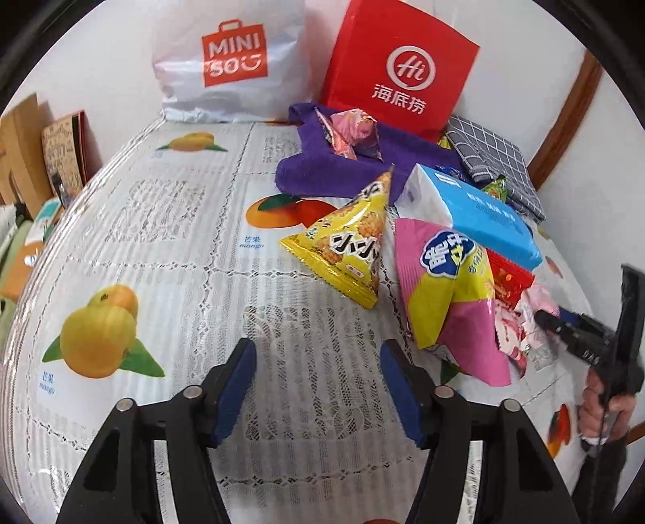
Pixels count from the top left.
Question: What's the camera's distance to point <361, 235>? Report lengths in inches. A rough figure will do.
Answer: 6 inches

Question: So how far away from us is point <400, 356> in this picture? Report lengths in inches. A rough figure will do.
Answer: 4 inches

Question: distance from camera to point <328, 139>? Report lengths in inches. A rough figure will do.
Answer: 10 inches

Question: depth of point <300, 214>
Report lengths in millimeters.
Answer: 196 millimeters

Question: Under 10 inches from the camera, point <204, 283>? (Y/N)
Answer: Y

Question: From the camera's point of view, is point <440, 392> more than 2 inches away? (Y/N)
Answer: Y

